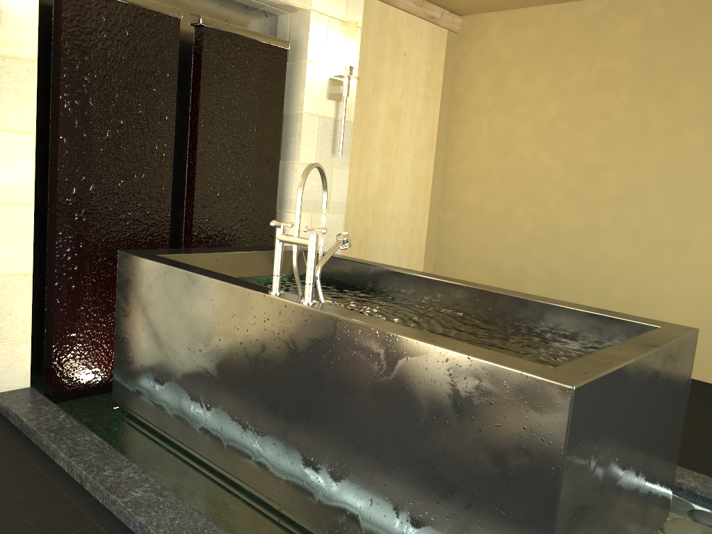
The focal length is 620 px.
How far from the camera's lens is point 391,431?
1741 mm

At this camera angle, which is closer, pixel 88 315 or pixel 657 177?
pixel 88 315

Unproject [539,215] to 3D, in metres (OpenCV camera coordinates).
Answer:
(1.48, -0.34, 5.00)

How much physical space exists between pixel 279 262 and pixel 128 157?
138 centimetres

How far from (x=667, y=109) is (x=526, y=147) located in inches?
42.5

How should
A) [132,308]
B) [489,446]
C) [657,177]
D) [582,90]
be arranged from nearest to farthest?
[489,446] → [132,308] → [657,177] → [582,90]

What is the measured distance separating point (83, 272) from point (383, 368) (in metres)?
1.86

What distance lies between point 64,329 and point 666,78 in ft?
13.6

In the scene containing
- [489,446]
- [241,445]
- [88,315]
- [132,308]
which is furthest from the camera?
[88,315]

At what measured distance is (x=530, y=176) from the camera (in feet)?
16.5

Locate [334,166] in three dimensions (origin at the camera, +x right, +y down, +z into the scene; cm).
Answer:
(-14, -60, 409)

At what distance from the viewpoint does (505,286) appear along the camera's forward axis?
522cm

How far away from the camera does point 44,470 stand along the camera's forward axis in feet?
7.46

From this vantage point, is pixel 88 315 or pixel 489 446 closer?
pixel 489 446

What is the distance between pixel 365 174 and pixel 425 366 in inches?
130

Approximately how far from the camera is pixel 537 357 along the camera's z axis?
202 cm

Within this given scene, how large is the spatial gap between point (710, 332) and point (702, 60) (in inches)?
72.5

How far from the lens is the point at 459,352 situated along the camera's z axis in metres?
1.58

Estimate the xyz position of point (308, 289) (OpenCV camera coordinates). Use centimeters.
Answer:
(-15, 10, 200)

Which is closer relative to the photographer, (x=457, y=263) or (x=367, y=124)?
(x=367, y=124)

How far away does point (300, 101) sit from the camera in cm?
383

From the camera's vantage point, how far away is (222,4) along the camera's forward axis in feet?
11.9

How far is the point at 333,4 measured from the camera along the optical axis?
3865 millimetres
